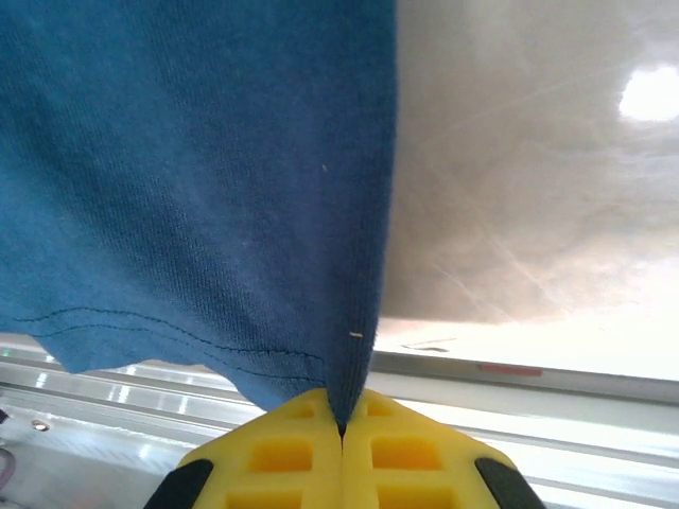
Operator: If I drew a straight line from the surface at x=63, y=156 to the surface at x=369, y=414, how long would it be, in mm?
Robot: 83 millimeters
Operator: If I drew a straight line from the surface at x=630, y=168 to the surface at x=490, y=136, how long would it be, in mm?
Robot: 23 millimeters
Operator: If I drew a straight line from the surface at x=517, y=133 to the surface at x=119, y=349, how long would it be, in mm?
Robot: 129 millimeters
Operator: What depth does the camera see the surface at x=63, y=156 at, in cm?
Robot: 9 centimeters
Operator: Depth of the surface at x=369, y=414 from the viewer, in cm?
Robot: 8 centimeters
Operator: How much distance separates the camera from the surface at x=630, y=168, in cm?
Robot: 7 centimeters
